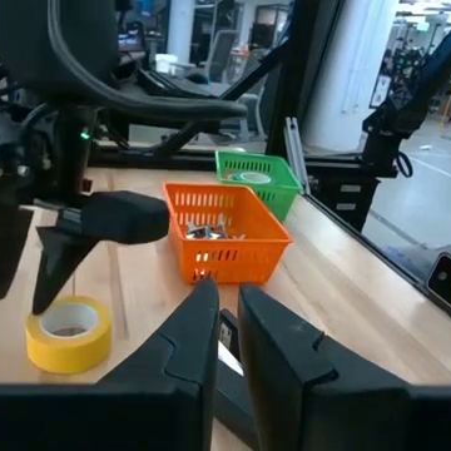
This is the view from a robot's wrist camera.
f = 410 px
> How wide does the yellow tape roll @ [69, 337] measure?
A: 268 millimetres
B: 574 millimetres
C: 58 millimetres
D: 125 millimetres
C
> I'd like the distance from the camera to the orange basket @ [218, 256].
A: 386 millimetres
B: 746 millimetres
A
